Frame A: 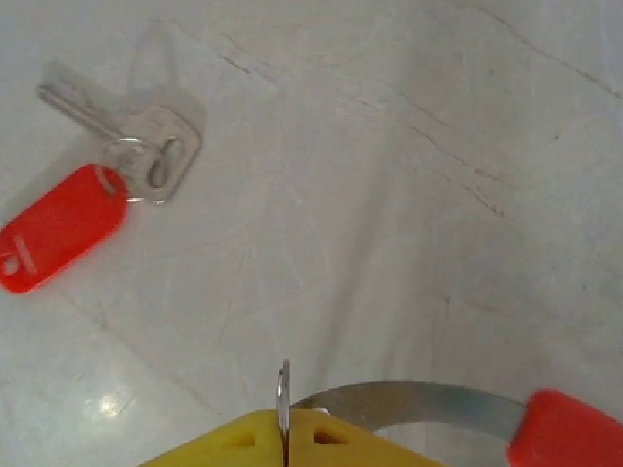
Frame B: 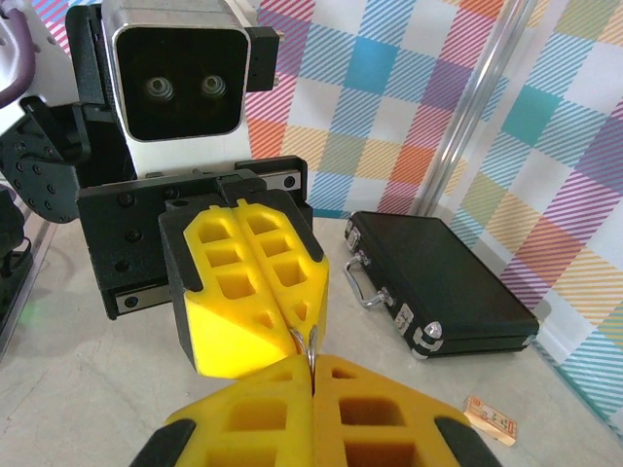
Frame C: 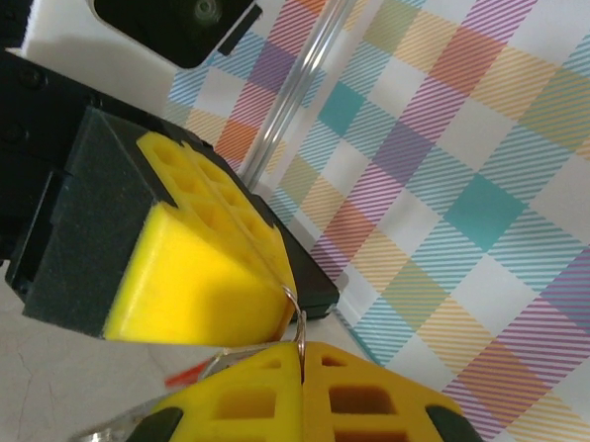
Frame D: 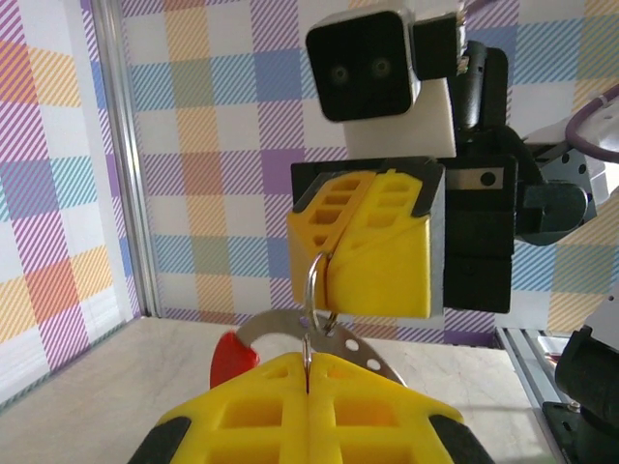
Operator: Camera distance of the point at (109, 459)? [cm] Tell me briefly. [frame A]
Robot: Its depth is about 15.1 cm.
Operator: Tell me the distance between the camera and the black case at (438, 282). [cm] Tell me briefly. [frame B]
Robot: It's 56.9 cm away.
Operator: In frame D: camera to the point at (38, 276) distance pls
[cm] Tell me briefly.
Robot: About 62.3 cm from the camera.
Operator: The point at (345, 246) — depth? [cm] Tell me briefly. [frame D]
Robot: It's 11.1 cm away.
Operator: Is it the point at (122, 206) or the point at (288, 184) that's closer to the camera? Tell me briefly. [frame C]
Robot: The point at (122, 206) is closer.
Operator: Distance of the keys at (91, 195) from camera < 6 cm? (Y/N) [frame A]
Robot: N.
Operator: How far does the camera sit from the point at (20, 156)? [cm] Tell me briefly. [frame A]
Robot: The point at (20, 156) sits about 15.9 cm away.
